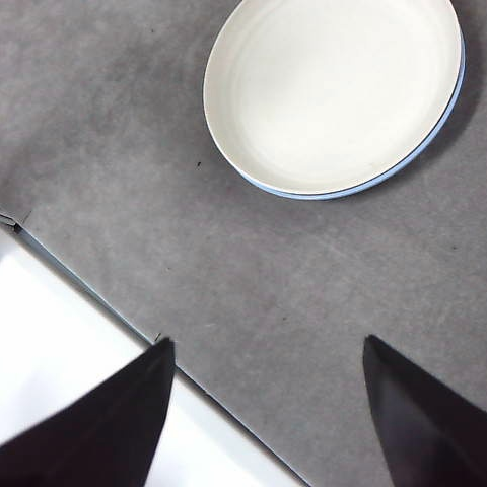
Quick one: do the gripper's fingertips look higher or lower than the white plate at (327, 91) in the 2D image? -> The gripper's fingertips are lower in the 2D image.
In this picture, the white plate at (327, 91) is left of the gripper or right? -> Looks like right.
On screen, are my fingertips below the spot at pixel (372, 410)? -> No.
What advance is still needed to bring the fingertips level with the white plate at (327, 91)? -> Roughly 11.6 inches.
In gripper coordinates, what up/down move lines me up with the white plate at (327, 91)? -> You'd move 2.0 inches up.
